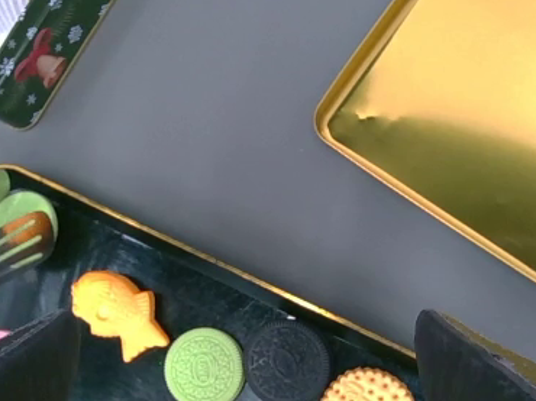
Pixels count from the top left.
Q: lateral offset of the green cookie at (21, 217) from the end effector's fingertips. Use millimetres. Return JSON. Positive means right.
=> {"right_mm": -135}
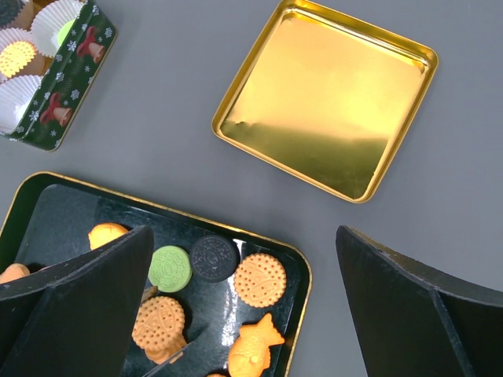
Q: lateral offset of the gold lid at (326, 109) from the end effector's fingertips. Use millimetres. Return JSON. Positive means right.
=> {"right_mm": 80}
